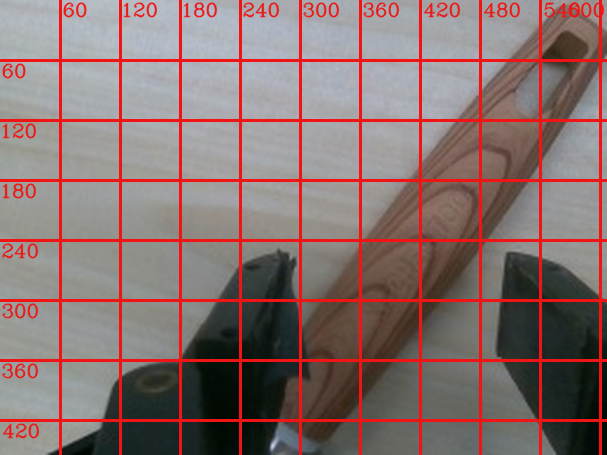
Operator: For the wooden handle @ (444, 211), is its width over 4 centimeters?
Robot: no
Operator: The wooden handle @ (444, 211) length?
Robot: In the real world, the longest dimension of the wooden handle @ (444, 211) is about 12.6 centimeters.
